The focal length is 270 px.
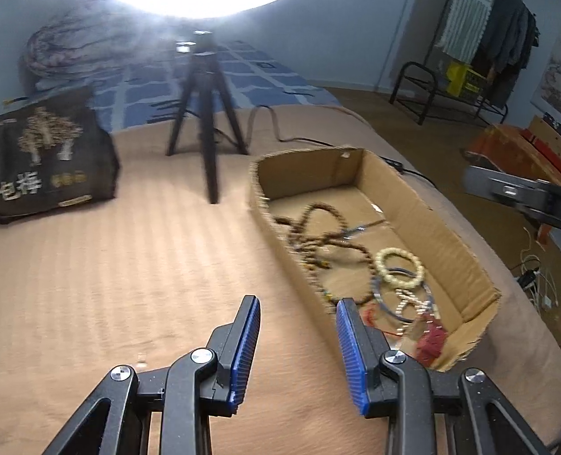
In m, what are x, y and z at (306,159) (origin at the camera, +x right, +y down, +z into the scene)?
(0.031, -0.080, 0.316)

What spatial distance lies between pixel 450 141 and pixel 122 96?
1818 millimetres

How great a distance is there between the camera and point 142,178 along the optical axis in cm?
33.8

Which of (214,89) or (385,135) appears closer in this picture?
(214,89)

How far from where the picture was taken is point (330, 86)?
5.778ft

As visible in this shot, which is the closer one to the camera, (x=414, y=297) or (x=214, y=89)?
(x=414, y=297)

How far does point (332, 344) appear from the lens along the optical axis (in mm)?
209

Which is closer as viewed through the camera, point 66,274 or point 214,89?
point 66,274

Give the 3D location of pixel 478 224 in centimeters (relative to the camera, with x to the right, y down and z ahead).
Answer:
(83.5, -2.0, 94.4)

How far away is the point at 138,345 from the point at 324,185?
286 millimetres

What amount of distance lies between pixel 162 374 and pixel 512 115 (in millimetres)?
3463

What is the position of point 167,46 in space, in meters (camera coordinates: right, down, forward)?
(-0.425, -0.667, 0.788)

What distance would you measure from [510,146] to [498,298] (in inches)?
57.98

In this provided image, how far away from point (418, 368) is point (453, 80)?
7.402ft

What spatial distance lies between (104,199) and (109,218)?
1.50 inches

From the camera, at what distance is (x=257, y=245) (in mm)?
288

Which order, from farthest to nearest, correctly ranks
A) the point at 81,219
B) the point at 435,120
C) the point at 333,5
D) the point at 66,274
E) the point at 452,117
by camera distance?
the point at 452,117, the point at 435,120, the point at 333,5, the point at 81,219, the point at 66,274

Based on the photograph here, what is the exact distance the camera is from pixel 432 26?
1.513 meters

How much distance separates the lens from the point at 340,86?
179.1cm

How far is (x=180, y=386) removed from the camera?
0.063 metres

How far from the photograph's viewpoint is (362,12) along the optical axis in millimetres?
1352

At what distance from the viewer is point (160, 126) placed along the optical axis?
0.435 m

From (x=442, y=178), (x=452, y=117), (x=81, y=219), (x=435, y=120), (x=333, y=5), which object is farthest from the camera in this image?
(x=452, y=117)
